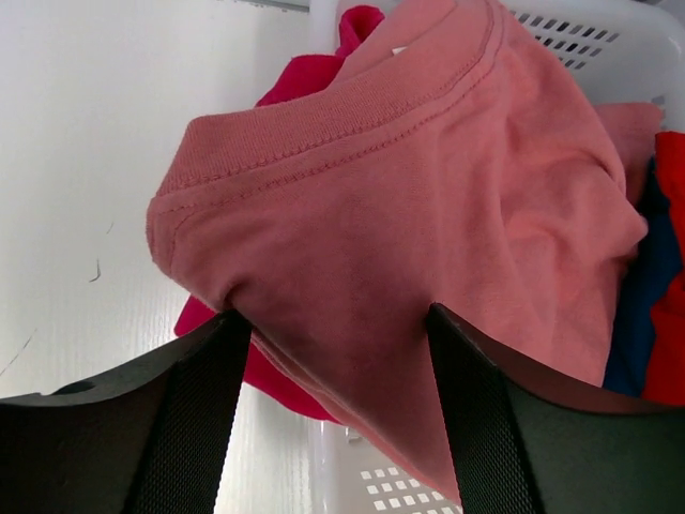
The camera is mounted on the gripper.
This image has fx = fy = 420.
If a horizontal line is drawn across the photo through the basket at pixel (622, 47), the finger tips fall below it.
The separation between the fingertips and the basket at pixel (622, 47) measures 11.3 in.
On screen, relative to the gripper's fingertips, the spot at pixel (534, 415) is lower.
